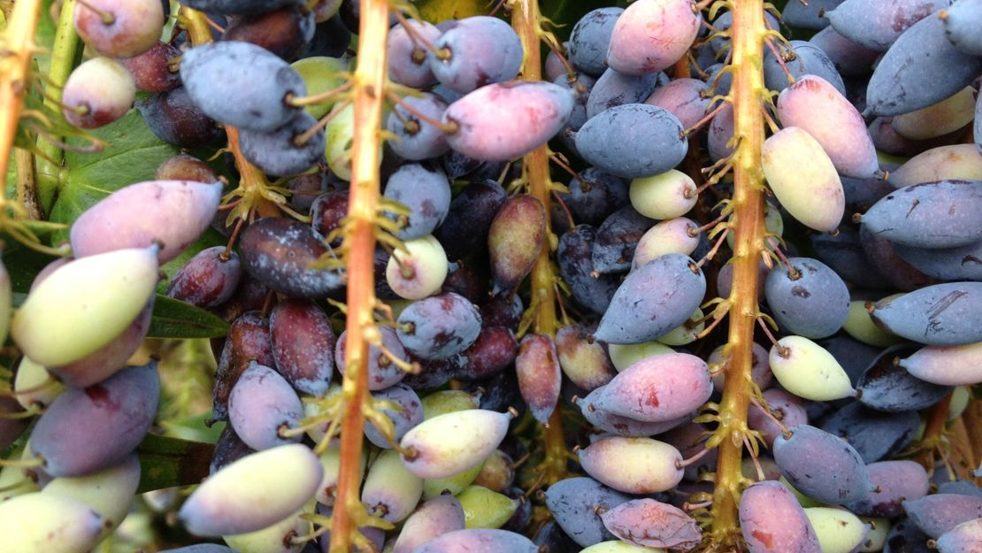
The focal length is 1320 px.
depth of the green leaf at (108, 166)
13.0 cm
